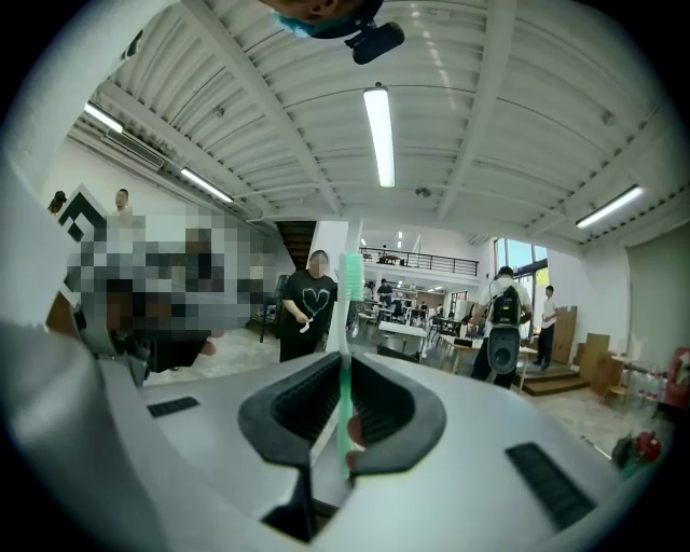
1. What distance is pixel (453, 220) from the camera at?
218.9 centimeters
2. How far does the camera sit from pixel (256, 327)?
224.6 centimeters
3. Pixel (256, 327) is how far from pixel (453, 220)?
345.9 centimeters
